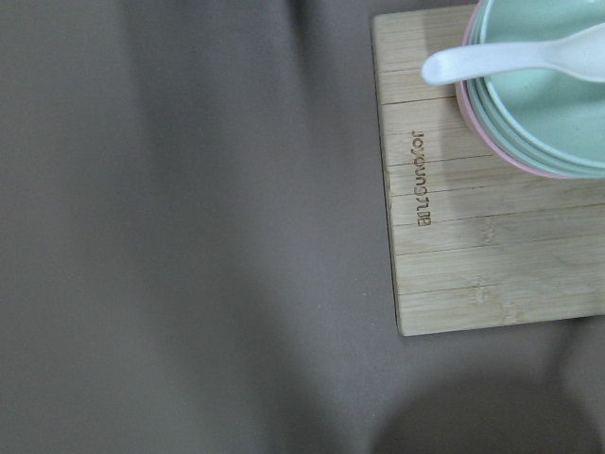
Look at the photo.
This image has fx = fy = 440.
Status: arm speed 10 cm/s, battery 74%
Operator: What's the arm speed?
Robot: 10 cm/s
Operator: Could you tell me how far apart the spot at pixel (567, 270) and the wooden board at pixel (473, 236) really are, in cm?
Robot: 8cm.
Operator: From the spot at pixel (23, 200), how far is the spot at pixel (60, 81), in cm?
Robot: 10cm.
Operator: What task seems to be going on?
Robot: Unclear; perhaps handling the tableware
Operator: So how far away from us is the wooden board at pixel (473, 236) in this picture, in cm?
Robot: 33cm.
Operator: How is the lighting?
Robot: The lighting is dim, with soft shadows across the grey surface.
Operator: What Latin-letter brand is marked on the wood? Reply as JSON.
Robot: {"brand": "Joyoung"}
Operator: Find the real distance, not the image one, between the spot at pixel (32, 288) and the spot at pixel (392, 19). Use cm.
Robot: 35cm.
